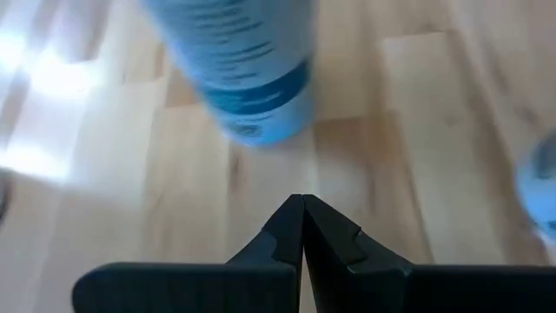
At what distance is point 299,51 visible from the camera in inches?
4.08

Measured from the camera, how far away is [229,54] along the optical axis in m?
0.090

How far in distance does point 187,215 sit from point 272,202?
0.137 ft

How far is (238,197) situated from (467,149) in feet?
0.365

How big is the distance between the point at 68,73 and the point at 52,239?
0.109m

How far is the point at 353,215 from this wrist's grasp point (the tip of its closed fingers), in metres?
0.029

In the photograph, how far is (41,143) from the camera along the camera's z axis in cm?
16.3

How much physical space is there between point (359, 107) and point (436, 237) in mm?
71

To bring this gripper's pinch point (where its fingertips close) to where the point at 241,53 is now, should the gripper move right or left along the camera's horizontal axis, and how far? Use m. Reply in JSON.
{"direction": "left", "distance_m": 0.022}

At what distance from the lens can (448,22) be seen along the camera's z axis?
0.530ft

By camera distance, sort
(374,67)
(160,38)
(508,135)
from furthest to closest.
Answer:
(160,38), (374,67), (508,135)

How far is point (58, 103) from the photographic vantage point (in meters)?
0.173

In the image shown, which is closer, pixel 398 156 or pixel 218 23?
pixel 218 23

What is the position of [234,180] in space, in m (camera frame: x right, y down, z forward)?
(-0.022, 0.011, 0.140)

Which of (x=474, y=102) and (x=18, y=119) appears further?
(x=18, y=119)

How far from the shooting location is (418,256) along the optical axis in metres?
0.117

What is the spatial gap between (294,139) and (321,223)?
71 mm

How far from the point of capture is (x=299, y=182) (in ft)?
0.445

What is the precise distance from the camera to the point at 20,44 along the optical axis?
19.9cm

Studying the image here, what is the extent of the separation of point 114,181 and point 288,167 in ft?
0.304

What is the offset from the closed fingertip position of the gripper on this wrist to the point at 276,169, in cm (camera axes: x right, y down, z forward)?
(-1.2, -1.4, 3.0)

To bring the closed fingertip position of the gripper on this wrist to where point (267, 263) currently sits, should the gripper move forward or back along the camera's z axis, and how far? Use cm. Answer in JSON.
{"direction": "back", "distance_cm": 5.1}

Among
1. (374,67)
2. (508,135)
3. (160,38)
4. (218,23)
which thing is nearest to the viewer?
(218,23)

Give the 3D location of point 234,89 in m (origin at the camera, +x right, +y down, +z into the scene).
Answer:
(-0.017, -0.026, 0.105)

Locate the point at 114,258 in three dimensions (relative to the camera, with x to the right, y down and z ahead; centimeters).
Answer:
(-7.8, 4.7, 13.2)

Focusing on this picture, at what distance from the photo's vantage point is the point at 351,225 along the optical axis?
7.8 cm
